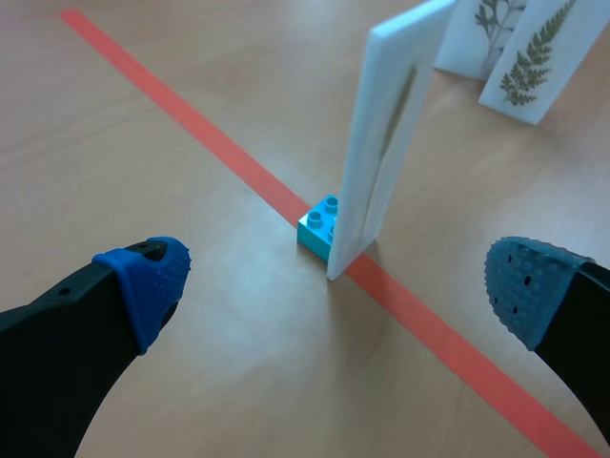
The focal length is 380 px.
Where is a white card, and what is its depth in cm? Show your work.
Position in the image: (556, 32)
Edge pixels: (513, 35), (576, 68)
Span in pixels = √((576 − 513)² + (68 − 35)²) = 71 px
Actual span ≈ 5.3 cm
Distance from the camera = focal length × actual span ÷ span in pixels = 380 × 5.3 ÷ 71 = 28.4 cm
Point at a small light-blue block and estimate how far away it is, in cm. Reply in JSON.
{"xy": [316, 226], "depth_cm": 21.7}
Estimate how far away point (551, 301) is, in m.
0.086
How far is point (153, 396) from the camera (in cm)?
17.9
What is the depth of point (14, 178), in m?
0.245
